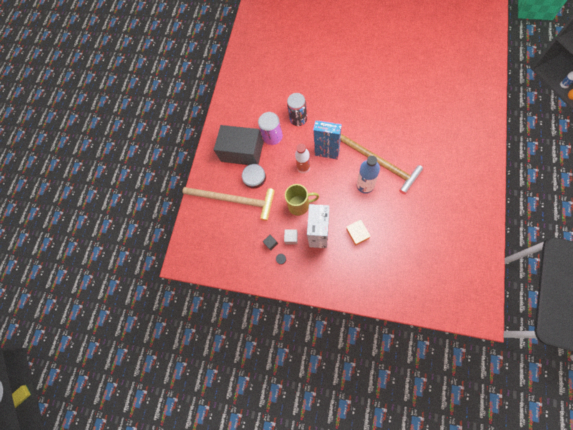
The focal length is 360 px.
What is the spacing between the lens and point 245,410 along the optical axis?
1.829 m

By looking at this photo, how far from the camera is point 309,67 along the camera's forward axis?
1.420 metres

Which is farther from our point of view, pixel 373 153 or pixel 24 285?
pixel 24 285

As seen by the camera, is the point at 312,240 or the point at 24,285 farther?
the point at 24,285

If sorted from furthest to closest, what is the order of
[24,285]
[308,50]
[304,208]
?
[24,285] → [308,50] → [304,208]

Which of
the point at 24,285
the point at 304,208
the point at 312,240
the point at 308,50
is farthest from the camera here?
the point at 24,285

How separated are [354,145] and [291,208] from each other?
33.0 centimetres

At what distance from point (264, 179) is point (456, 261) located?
686mm

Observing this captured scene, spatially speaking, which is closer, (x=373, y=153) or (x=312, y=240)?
(x=312, y=240)

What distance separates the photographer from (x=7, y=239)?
228.4cm

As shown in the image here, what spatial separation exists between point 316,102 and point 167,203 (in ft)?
4.193

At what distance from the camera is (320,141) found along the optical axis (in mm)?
1187

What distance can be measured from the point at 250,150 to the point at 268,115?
14.3cm

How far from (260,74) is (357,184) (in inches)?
24.11

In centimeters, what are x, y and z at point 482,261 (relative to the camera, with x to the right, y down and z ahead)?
(61.4, 14.7, 111.9)

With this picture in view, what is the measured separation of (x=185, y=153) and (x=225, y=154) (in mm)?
1192

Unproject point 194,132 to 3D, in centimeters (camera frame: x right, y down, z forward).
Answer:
(-61.5, -54.8, 238.5)

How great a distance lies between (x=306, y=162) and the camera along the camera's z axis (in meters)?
1.206

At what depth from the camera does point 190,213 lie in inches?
50.29

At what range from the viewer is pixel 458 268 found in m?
1.121

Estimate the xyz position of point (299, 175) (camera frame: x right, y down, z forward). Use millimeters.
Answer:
(45, -140, 1278)

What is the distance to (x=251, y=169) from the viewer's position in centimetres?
126.7

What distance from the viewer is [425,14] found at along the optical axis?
4.727 feet
